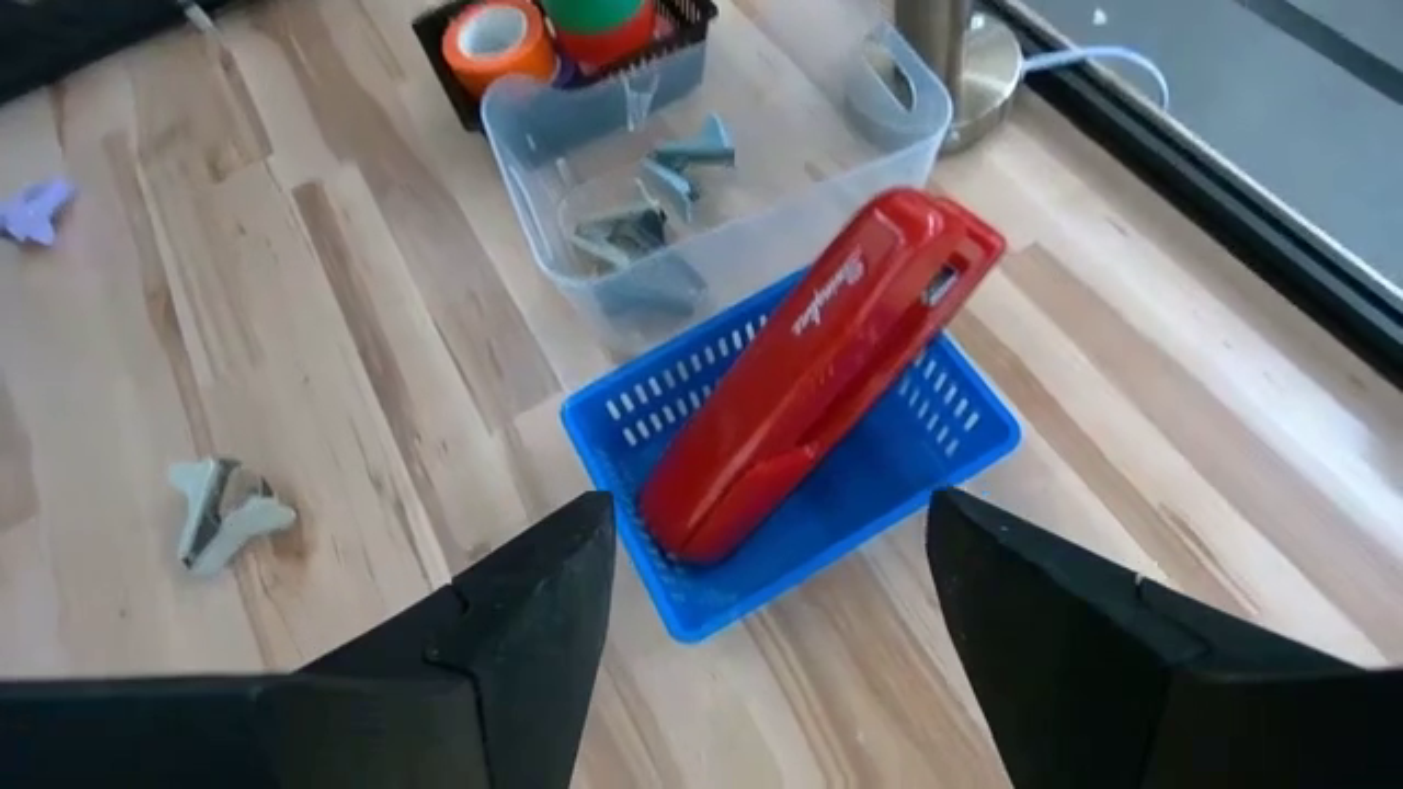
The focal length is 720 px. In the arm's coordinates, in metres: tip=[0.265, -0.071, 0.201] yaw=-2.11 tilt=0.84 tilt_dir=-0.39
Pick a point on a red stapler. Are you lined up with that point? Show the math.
Red stapler: pixel (884, 288)
Where the gripper would land if lowered straight down: (825, 667)
Gap right in the image ≈ 0.029 m
Gap up in the image ≈ 0.101 m
Image right, in the arm's axes = (cos(yaw), sin(yaw)) = (cos(-2.11), sin(-2.11)) = (-0.513, -0.858)
Image up, in the arm's axes = (-sin(yaw), cos(yaw)) = (0.858, -0.513)
Move = gap right · image right + gap up · image up = 0.029 · (-0.513, -0.858) + 0.101 · (0.858, -0.513) = (0.072, -0.077) m
Target = tip + move = (0.265, -0.071) + (0.072, -0.077) = (0.337, -0.148) m
Distance to move = √(0.072² + (-0.077)²) = 0.105 m
Lined up (within 0.02 m)? 0.105 ≥ 0.02, so no
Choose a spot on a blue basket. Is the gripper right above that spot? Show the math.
Blue basket: pixel (937, 428)
Where the gripper would land if lowered straight down: (825, 667)
Gap right in the image ≈ 0.055 m
Gap up in the image ≈ 0.095 m
Image right, in the arm's axes = (cos(yaw), sin(yaw)) = (cos(-2.11), sin(-2.11)) = (-0.513, -0.858)
Image up, in the arm's axes = (-sin(yaw), cos(yaw)) = (0.858, -0.513)
Move = gap right · image right + gap up · image up = 0.055 · (-0.513, -0.858) + 0.095 · (0.858, -0.513) = (0.053, -0.096) m
Target = tip + move = (0.265, -0.071) + (0.053, -0.096) = (0.318, -0.167) m
Distance to move = √(0.053² + (-0.096)²) = 0.110 m
Lined up (within 0.02 m)? 0.110 ≥ 0.02, so no
